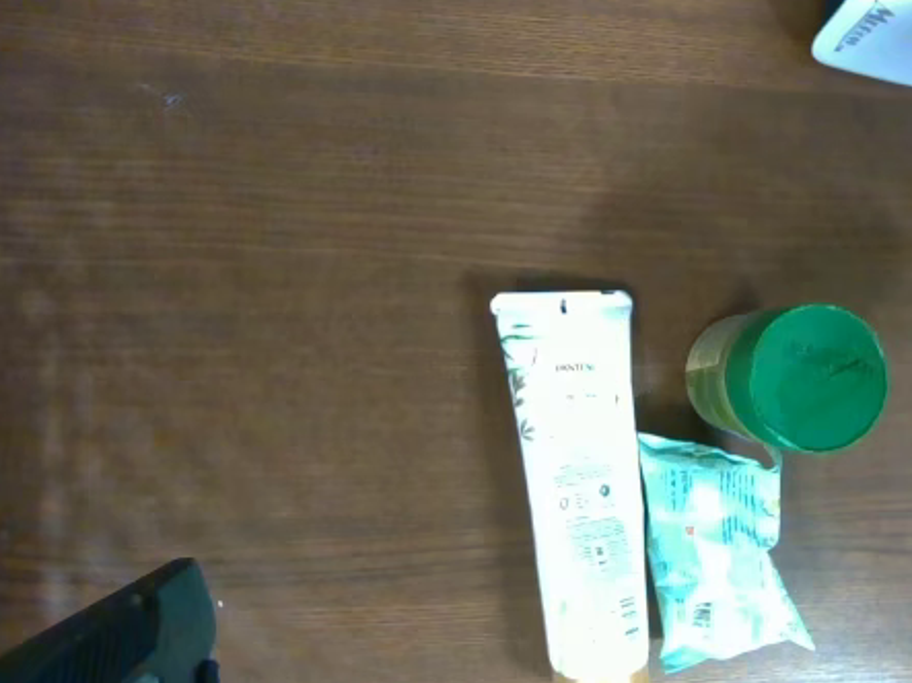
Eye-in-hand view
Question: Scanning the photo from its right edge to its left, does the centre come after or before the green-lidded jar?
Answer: after

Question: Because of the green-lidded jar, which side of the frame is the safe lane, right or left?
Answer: left

